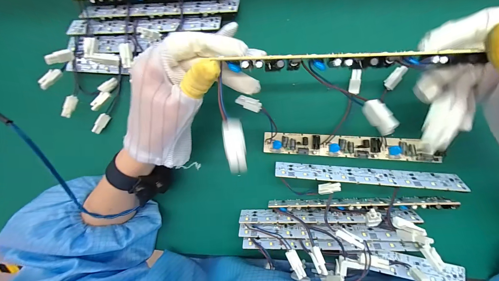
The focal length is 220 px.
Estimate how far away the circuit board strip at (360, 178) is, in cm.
24.0
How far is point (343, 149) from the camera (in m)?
0.243
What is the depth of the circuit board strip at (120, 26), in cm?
25.9
